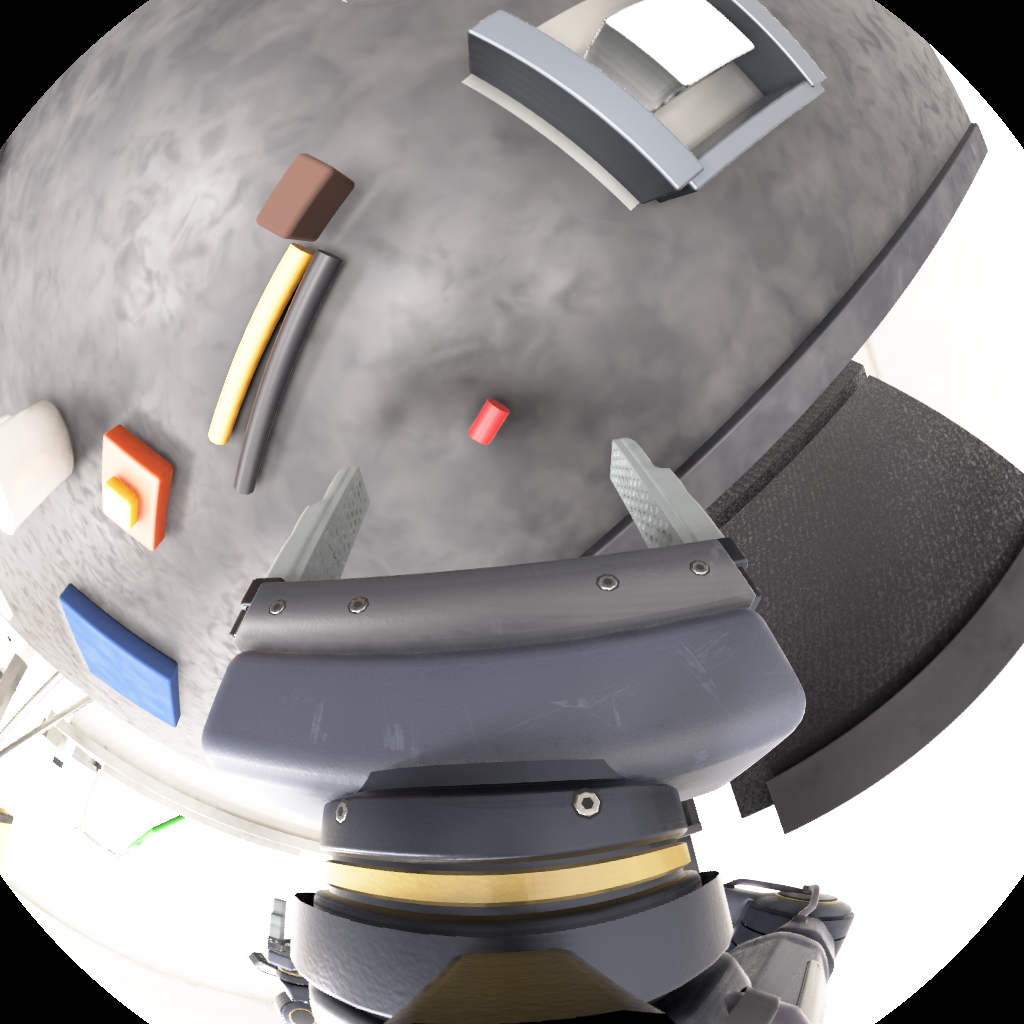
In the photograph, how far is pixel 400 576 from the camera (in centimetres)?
7.8

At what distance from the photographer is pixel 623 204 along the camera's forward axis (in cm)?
14.6

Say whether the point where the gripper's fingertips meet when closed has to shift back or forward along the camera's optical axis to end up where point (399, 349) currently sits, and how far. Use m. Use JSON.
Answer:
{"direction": "forward", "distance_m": 0.023}

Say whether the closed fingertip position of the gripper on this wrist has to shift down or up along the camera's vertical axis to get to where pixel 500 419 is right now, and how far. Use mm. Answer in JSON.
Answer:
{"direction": "up", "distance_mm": 32}

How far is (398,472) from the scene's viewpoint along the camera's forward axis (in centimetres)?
22.8

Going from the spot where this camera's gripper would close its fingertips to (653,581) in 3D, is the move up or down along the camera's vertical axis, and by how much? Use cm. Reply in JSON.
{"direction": "down", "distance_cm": 3.2}

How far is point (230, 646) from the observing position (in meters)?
0.327

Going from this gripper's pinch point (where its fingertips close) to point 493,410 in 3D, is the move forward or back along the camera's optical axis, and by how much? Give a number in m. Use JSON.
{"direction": "forward", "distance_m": 0.034}

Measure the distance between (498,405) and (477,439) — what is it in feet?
0.072

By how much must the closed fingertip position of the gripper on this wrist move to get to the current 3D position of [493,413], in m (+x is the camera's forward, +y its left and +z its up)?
(0.035, -0.001, 0.035)

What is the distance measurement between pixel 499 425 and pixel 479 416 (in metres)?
0.012

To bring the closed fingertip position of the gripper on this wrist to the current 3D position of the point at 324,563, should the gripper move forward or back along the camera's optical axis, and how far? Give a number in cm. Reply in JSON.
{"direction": "back", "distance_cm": 4.9}

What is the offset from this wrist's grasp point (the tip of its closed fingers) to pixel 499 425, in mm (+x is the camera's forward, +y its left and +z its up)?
(42, -4, 30)

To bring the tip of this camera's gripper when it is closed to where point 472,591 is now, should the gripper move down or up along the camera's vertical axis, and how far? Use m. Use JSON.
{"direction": "down", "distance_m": 0.034}

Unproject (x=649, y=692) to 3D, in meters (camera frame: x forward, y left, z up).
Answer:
(0.051, -0.021, -0.028)

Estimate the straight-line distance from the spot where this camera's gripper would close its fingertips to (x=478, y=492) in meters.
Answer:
0.079

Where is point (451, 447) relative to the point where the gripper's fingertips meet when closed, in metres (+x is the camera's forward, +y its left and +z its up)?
(0.059, 0.025, 0.020)

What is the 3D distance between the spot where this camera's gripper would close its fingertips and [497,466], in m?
0.069

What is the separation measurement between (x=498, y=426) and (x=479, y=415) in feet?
0.040

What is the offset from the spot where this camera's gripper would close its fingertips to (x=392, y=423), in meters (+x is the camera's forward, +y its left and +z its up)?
(0.047, 0.059, 0.034)
